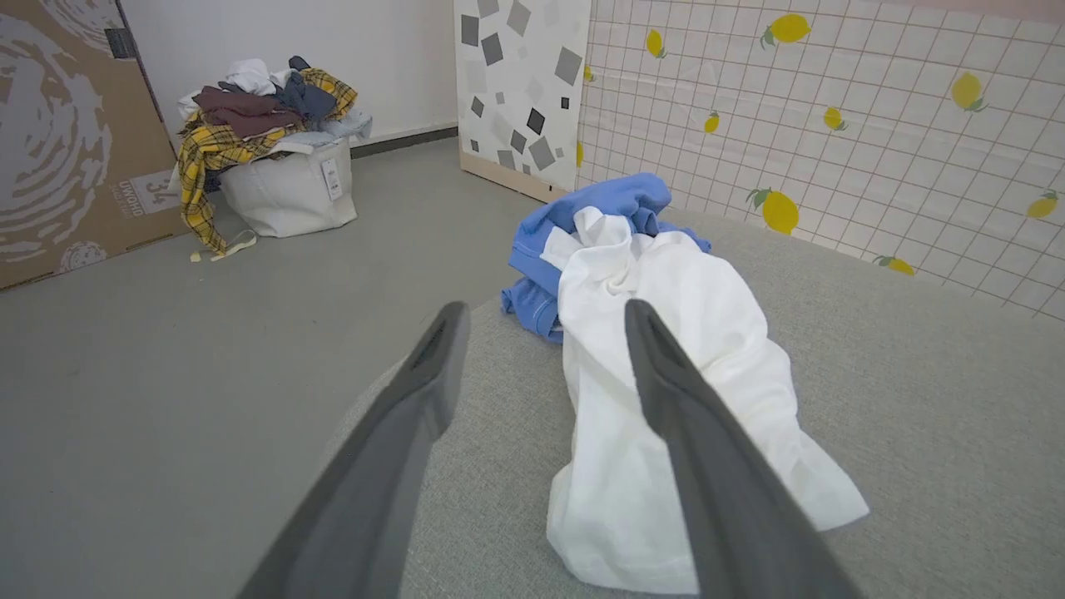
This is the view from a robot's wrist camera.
Question: How far does the camera sit from the garment seen at x=253, y=113 (inches)?
Answer: 39.0 inches

Question: What's the minimum gripper opening that fits around the garment seen at x=253, y=113 (inches)?
Answer: 4.1 inches

Question: Which is further off, the cardboard box seen at x=86, y=200 or the blue fabric seen at x=634, y=198?
Answer: the cardboard box

